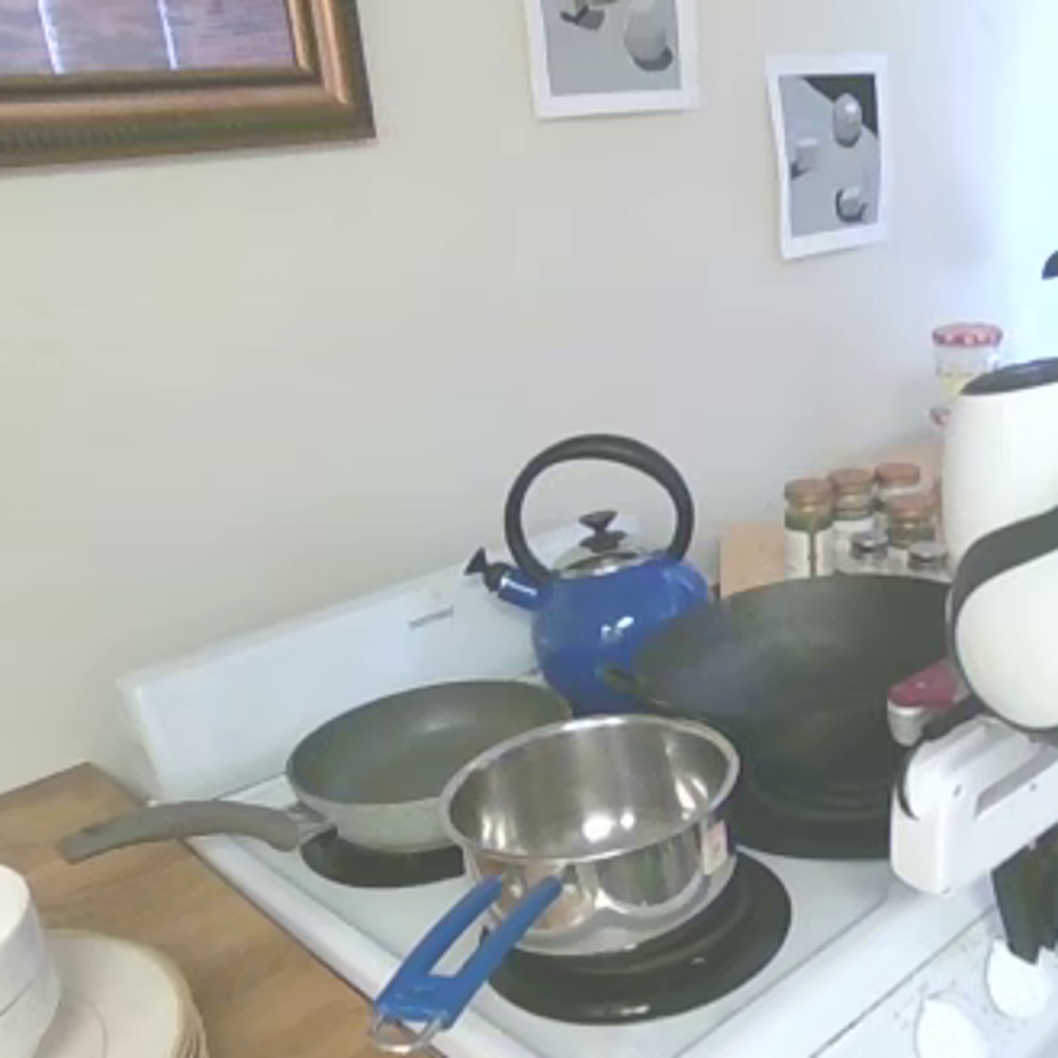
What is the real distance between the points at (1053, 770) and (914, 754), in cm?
10.1
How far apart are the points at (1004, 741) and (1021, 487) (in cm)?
13.5
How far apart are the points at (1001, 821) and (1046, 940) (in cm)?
11.9
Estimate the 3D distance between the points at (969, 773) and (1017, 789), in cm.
4.7
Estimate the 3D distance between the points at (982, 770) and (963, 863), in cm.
5.1
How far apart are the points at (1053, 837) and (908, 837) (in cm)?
11.2
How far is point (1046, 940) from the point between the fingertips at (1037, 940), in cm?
1.5
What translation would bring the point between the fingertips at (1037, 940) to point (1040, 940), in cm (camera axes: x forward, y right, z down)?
-1.7, -0.3, -0.4
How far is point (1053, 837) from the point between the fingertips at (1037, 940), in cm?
7.9
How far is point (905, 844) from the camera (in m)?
0.651
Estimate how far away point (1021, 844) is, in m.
0.693
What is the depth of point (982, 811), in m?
0.648
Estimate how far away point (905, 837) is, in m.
0.650
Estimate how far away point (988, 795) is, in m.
0.652
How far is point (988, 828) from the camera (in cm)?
65.5
